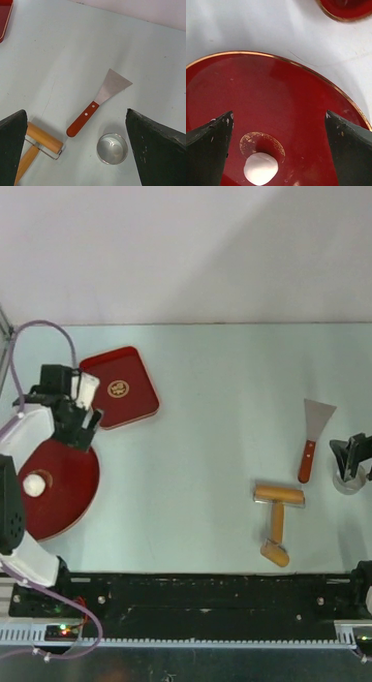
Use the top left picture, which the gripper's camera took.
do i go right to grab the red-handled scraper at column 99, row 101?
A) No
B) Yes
B
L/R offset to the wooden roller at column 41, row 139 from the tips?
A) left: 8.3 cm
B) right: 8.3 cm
A
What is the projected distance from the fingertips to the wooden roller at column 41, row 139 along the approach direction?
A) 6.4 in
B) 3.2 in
B
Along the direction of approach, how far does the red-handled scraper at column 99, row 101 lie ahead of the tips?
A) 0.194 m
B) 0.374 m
A
